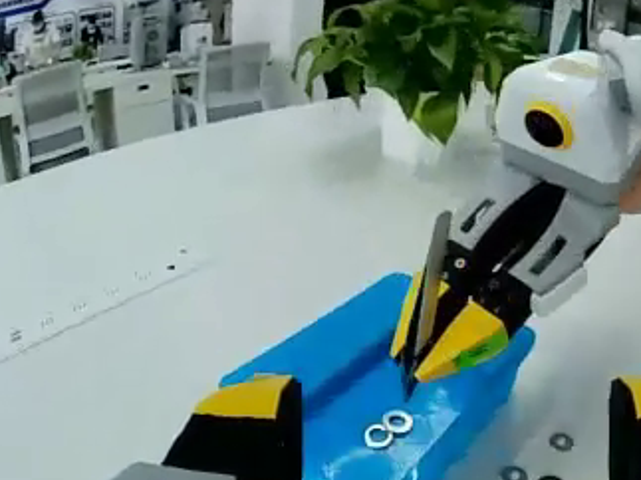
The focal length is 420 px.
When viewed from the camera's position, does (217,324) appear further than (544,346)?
Yes

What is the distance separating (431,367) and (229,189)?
50.1 cm

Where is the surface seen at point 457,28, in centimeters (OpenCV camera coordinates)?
(17.5, -29.1, 50.1)

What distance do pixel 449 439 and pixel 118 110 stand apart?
2.570 meters

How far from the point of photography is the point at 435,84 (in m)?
0.563

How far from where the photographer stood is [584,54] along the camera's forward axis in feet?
0.522

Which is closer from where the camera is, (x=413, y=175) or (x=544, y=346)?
(x=544, y=346)

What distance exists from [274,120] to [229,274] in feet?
2.286

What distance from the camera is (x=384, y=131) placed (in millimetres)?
711

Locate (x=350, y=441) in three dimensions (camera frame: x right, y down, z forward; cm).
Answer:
(1.1, 12.5, 24.2)

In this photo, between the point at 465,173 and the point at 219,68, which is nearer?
the point at 465,173

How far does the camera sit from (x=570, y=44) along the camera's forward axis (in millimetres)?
1490

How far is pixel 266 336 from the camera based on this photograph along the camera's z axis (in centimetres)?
34.1

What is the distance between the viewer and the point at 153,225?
1.744 ft

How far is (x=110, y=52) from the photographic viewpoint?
4.796m

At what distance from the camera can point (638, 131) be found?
0.151 m

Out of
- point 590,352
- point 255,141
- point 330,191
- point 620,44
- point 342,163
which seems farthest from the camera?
point 255,141

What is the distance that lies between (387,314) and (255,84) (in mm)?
2583

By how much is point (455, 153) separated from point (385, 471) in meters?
0.635

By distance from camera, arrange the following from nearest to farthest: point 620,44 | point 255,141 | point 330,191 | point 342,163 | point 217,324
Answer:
point 620,44 < point 217,324 < point 330,191 < point 342,163 < point 255,141

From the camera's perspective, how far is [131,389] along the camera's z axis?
288 millimetres

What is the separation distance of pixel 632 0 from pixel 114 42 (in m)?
7.018

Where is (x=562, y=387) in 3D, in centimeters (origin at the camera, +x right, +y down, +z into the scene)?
(16.4, 11.2, 25.1)
